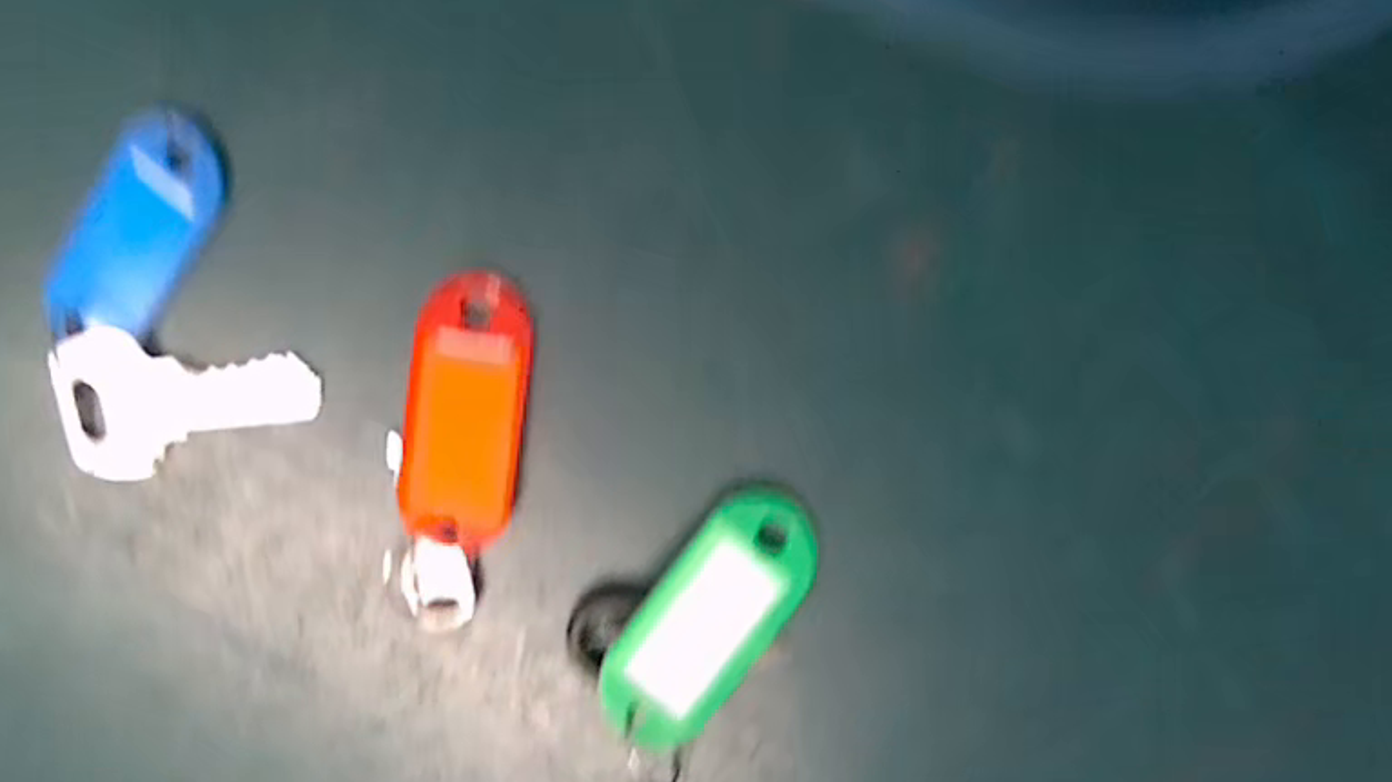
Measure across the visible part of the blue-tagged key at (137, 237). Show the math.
True size: about 4.2 cm
Edges: (92, 324), (199, 122)
Apparent size = sqrt((199 - 92)^2 + (324 - 122)^2) = 229 px
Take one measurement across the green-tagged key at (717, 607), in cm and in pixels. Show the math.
True size: about 5.1 cm
Edges: (620, 732), (798, 505)
Apparent size = sqrt((798 - 620)^2 + (732 - 505)^2) = 288 px
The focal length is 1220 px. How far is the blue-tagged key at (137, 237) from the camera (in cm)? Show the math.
Depth = focal length * true size / apparent size = 1220 * 4.2 / 229 = 22.4 cm
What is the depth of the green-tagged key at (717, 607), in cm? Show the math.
Depth = focal length * true size / apparent size = 1220 * 5.1 / 288 = 21.6 cm
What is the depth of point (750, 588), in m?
0.22
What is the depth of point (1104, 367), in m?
0.21
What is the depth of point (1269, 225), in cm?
20.0
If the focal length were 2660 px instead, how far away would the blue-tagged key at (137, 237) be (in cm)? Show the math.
Depth = focal length * true size / apparent size = 2660 * 4.2 / 229 = 48.8 cm
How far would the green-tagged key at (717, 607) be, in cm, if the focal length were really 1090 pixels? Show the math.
Depth = focal length * true size / apparent size = 1090 * 5.1 / 288 = 19.3 cm
